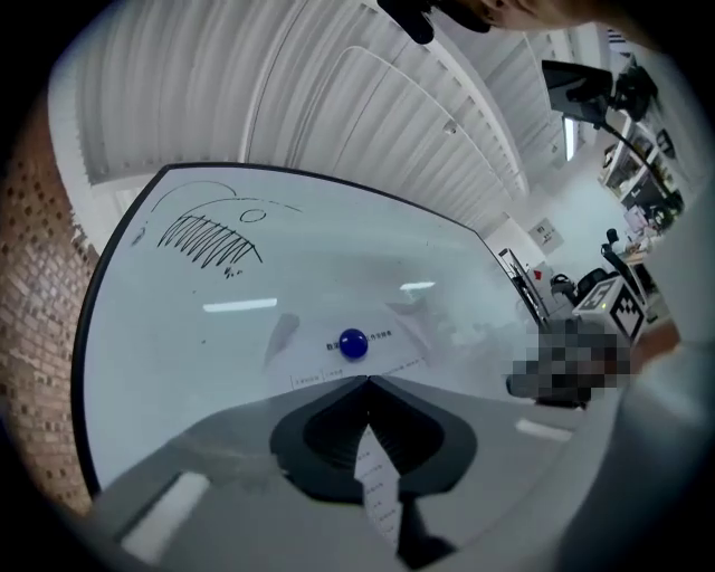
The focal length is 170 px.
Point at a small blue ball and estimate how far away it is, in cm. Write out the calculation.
Pixel: (353, 342)
Opposite edges: (354, 329), (354, 359)
Span in the image = 359 - 329 = 30 px
Physical span ≈ 2.8 cm
Distance from the camera = focal length · physical span / span in the image = 170 · 2.8 / 30 = 15.9 cm
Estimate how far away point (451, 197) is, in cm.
198.4
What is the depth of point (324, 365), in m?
0.14
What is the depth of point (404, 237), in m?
0.33
